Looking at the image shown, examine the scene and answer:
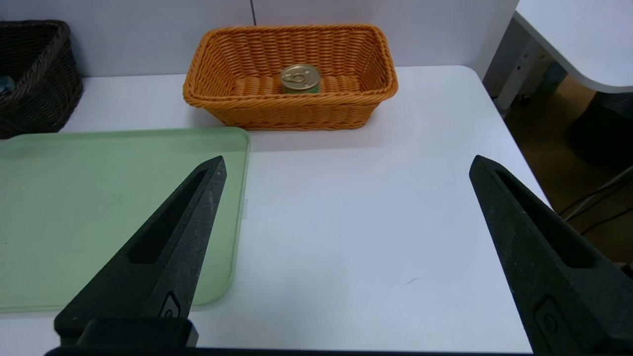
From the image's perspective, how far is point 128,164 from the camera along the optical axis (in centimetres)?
46.0

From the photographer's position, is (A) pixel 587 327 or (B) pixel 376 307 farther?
(B) pixel 376 307

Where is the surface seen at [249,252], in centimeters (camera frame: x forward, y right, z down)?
(37.8, -8.2, 8.5)

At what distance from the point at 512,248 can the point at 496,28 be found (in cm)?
59.3

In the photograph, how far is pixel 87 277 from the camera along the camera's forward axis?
0.362 meters

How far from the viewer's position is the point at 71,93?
1.758ft

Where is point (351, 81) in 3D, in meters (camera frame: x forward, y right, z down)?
(0.557, 0.057, -0.172)

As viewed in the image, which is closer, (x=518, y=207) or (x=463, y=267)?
(x=518, y=207)

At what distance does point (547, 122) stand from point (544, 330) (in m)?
1.714

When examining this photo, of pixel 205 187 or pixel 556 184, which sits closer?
pixel 205 187

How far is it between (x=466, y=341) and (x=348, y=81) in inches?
16.60

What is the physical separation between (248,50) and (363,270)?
40.6cm

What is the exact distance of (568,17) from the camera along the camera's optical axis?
687mm

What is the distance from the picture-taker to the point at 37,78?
0.438m

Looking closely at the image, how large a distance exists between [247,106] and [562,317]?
0.397 m

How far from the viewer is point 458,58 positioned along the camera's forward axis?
23.19 inches

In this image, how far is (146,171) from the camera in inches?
17.78

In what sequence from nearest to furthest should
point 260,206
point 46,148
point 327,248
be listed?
point 327,248 < point 260,206 < point 46,148

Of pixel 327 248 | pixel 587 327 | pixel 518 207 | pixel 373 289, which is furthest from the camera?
pixel 327 248

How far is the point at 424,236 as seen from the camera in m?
0.388

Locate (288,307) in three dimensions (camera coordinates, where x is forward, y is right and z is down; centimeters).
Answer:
(34.0, -3.3, 13.5)

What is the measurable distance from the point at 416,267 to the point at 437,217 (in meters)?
0.076

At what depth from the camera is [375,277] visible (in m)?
0.358
